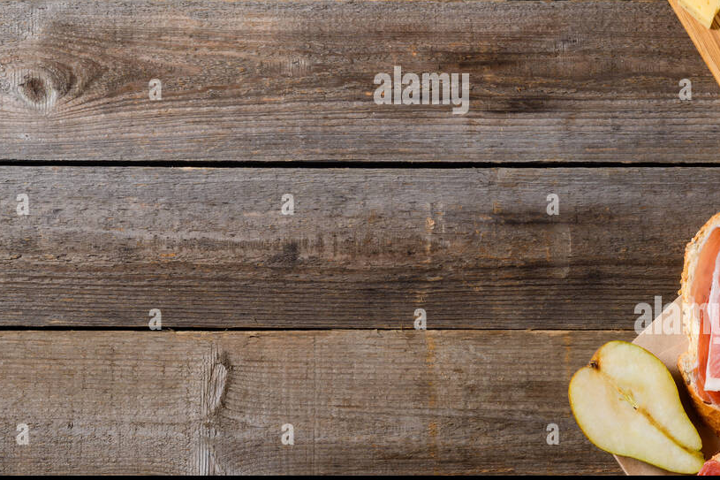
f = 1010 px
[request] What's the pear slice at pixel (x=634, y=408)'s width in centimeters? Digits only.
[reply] 5.1
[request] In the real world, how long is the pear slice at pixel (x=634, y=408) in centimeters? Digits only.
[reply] 7.5
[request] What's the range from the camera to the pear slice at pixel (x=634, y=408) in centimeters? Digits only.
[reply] 49.7
